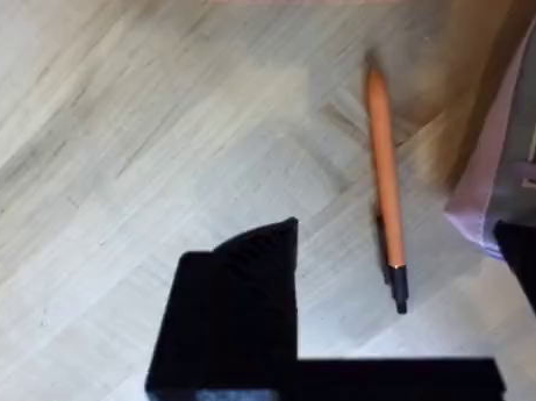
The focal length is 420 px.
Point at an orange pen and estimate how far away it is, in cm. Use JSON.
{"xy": [378, 102], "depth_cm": 22.7}
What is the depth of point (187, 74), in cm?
22.5
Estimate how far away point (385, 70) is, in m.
0.228
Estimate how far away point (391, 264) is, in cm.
25.4
